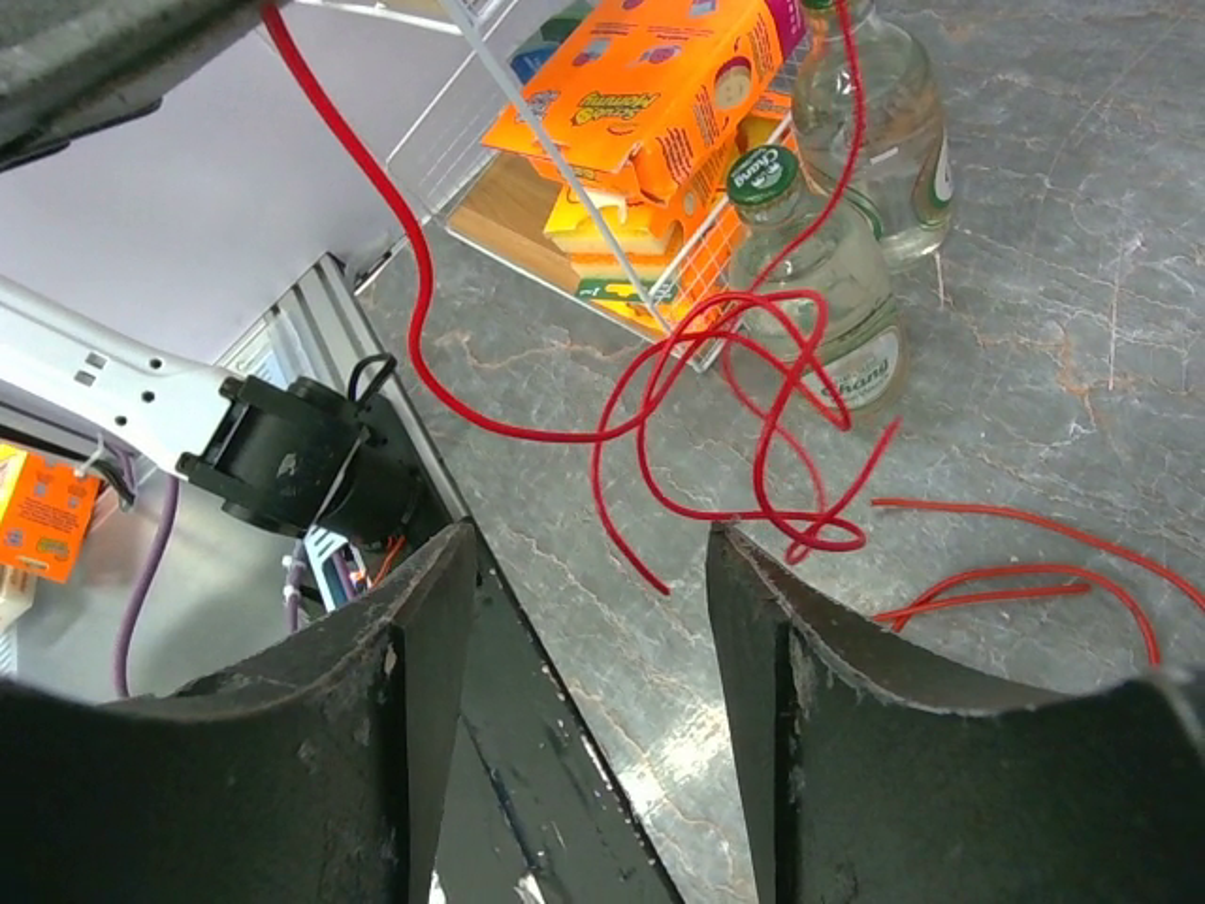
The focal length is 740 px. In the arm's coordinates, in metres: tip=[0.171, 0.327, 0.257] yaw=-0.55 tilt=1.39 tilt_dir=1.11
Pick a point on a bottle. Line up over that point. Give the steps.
Bottle: pixel (900, 189)
Spot straight below the gripper: (838, 706)
Offset right in the image ≈ 0.082 m
Offset up in the image ≈ 0.218 m
Image right, in the arm's axes = (cos(yaw), sin(yaw)) = (cos(-0.55), sin(-0.55)) = (0.853, -0.523)
Image up, in the arm's axes = (-sin(yaw), cos(yaw)) = (0.523, 0.853)
Move = offset right × image right + offset up × image up = 0.082 × (0.853, -0.523) + 0.218 × (0.523, 0.853) = (0.184, 0.143) m
Goal = tip + move = (0.171, 0.327) + (0.184, 0.143) = (0.355, 0.470) m
Distance to move = √(0.184² + 0.143²) = 0.233 m
Lined up already (within 0.02 m)? 0.233 ≥ 0.02, so no
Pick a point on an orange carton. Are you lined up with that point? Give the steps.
Orange carton: pixel (654, 80)
Spot straight below the gripper: (838, 706)
Offset right in the image ≈ -0.009 m
Offset up in the image ≈ 0.264 m
Image right, in the arm's axes = (cos(yaw), sin(yaw)) = (cos(-0.55), sin(-0.55)) = (0.853, -0.523)
Image up, in the arm's axes = (-sin(yaw), cos(yaw)) = (0.523, 0.853)
Move = offset right × image right + offset up × image up = -0.009 × (0.853, -0.523) + 0.264 × (0.523, 0.853) = (0.130, 0.230) m
Goal = tip + move = (0.171, 0.327) + (0.130, 0.230) = (0.301, 0.557) m
Distance to move = √(0.130² + 0.230²) = 0.264 m
Lined up (within 0.02 m)? 0.264 ≥ 0.02, so no
